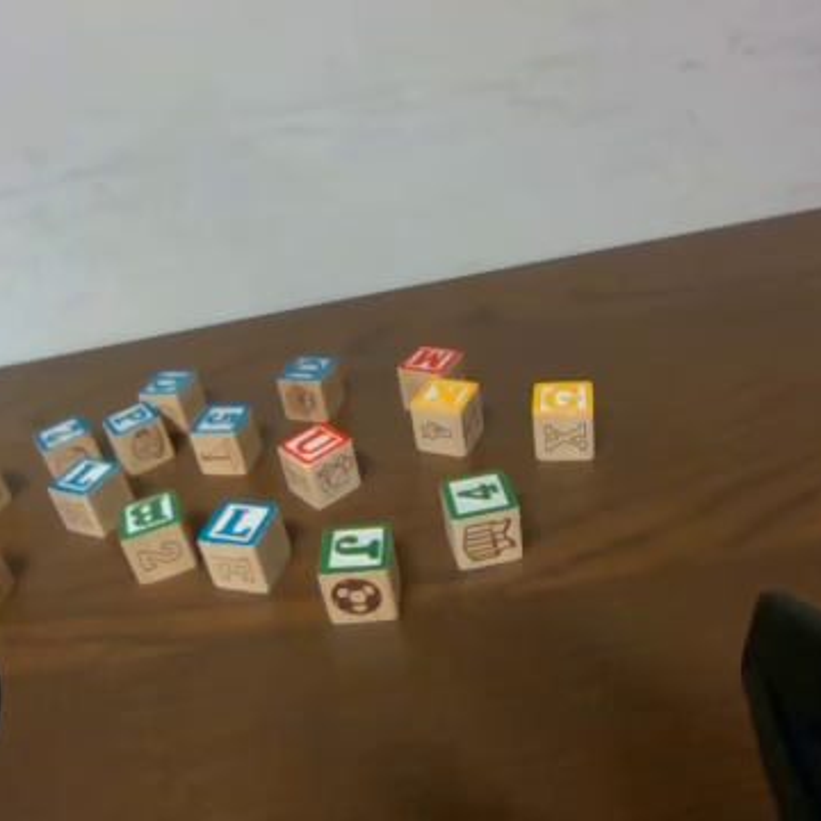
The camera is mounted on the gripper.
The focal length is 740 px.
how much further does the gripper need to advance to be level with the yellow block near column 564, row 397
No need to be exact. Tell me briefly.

Approx. 0.28 metres.

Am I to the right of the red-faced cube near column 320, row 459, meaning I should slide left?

yes

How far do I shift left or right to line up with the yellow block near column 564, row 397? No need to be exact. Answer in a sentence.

It's 0.11 metres right.

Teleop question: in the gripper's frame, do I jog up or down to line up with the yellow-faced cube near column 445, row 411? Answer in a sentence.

The gripper should go down.

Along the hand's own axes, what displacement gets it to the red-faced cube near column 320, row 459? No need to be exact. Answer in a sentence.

It's 0.02 metres left, 0.11 metres down and 0.26 metres forward in the gripper's frame.

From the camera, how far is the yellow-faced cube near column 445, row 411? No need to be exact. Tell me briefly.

Approximately 0.40 metres.

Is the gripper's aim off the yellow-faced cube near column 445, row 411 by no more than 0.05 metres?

no

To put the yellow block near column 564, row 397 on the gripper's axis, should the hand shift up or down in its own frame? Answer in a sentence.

To aim directly at the yellow block near column 564, row 397, the end effector must shift, in its own frame, down.

